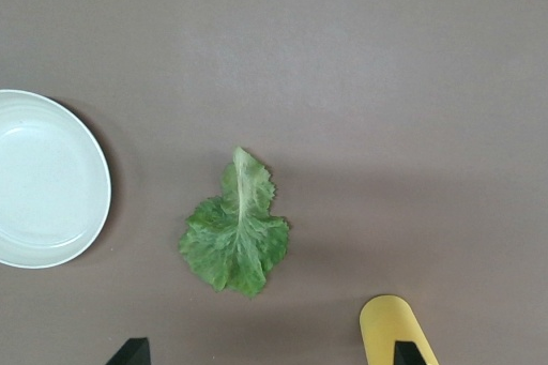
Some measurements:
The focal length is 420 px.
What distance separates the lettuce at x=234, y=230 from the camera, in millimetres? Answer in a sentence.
Measured from the camera, the lettuce at x=234, y=230 is 466 millimetres away.
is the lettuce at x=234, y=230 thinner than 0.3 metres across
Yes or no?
Yes
